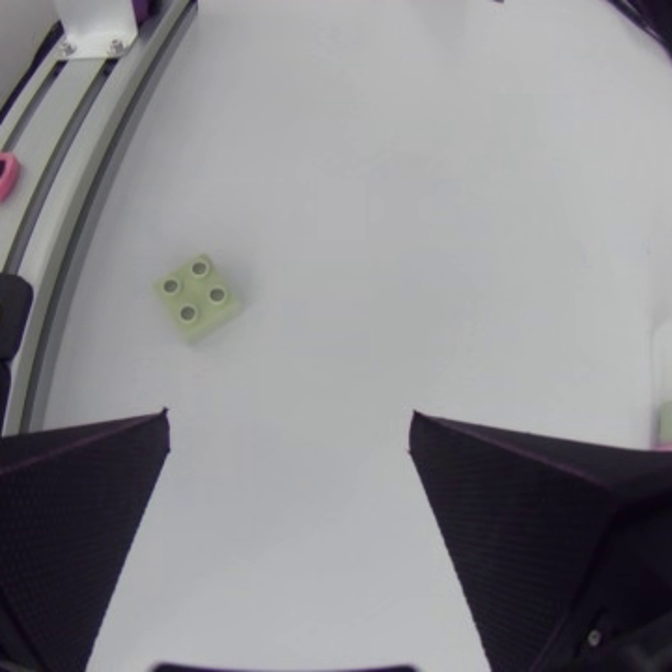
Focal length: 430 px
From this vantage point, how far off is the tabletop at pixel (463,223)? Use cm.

Somewhere near 24.7 centimeters.

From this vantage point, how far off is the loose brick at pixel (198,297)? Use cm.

Somewhere near 19.6 centimeters.

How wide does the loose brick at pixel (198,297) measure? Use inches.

I'd put it at 1.2 inches.

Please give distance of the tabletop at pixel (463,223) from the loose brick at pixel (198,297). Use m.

Approximately 0.166 meters.

